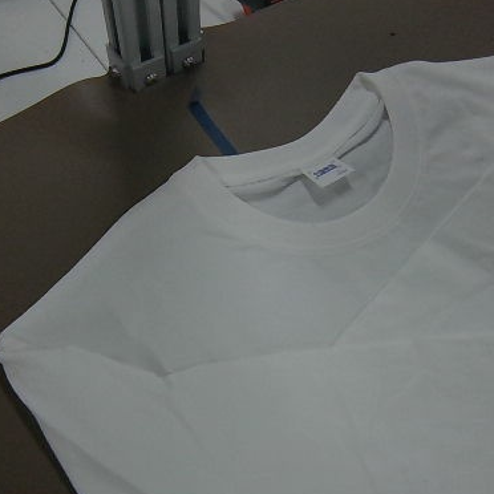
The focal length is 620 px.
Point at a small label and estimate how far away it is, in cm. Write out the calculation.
Pixel: (332, 169)
Opposite edges: (311, 179), (347, 165)
Span in pixels = sqrt((347 - 311)^2 + (179 - 165)^2) = 39 px
Real span ≈ 2.9 cm
Distance = focal length * real span / span in pixels = 620 * 2.9 / 39 = 46.1 cm
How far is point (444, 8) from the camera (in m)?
0.529
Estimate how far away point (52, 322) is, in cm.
37.5
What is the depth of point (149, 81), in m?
0.452
